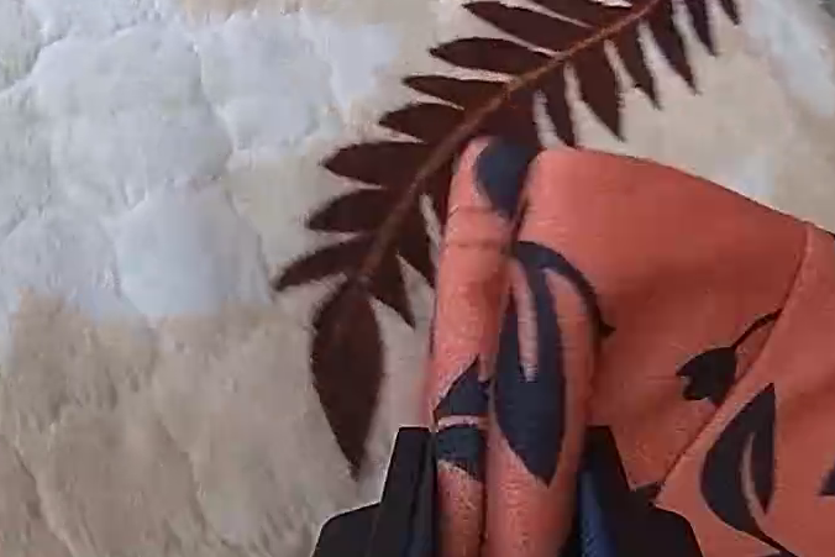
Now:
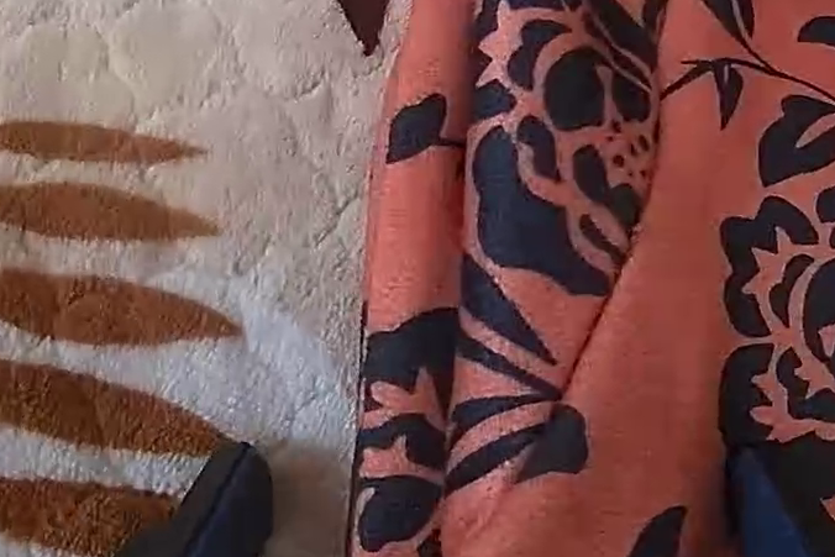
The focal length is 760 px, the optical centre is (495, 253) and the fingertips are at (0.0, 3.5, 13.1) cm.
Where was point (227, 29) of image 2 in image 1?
[183, 449]
